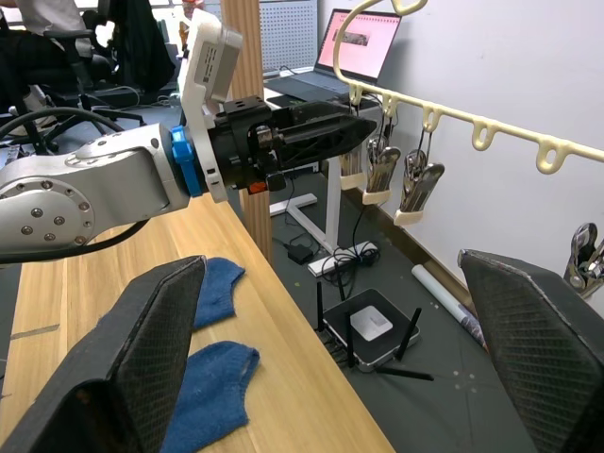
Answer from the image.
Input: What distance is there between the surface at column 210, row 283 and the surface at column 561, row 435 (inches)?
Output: About 16.4 in
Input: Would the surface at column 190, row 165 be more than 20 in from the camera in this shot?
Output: No
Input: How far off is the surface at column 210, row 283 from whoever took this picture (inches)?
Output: About 17.7 in
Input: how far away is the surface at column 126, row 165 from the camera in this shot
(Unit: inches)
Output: About 9.1 in
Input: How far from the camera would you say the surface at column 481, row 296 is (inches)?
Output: About 3.8 in
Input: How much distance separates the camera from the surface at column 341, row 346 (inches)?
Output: About 42.8 in
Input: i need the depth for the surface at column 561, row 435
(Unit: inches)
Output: About 2.6 in
